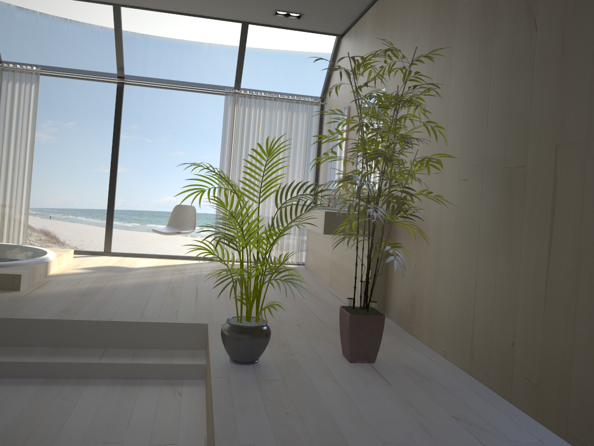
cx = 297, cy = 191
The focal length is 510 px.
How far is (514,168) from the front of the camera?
2468mm

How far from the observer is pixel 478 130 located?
282cm

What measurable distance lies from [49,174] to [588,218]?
1536 cm

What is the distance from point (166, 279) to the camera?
15.8 ft

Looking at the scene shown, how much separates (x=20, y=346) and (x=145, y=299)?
3.14ft

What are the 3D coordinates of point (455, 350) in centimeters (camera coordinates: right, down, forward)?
(89, 89, 288)

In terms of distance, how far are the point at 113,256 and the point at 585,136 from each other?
17.3 feet

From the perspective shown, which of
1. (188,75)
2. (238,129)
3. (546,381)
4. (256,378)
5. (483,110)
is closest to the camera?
(546,381)

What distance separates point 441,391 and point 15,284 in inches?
124

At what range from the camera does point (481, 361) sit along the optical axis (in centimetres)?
261

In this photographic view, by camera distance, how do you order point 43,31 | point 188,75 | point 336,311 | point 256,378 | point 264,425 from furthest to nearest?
point 188,75 > point 43,31 > point 336,311 > point 256,378 > point 264,425

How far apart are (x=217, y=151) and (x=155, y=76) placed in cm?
303

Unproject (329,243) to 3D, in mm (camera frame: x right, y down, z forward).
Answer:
(329, 525, 5245)

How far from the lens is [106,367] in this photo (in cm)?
296

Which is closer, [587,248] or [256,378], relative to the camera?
[587,248]

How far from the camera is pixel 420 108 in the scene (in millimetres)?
2920

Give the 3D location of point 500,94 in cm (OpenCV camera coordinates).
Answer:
(104, -50, 263)

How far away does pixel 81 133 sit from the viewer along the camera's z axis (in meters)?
15.3

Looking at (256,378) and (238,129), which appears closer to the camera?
(256,378)

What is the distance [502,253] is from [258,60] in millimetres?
14891

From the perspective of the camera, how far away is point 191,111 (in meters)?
16.3

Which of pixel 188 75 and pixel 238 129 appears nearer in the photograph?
pixel 238 129

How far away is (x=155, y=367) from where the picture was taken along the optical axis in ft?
9.88
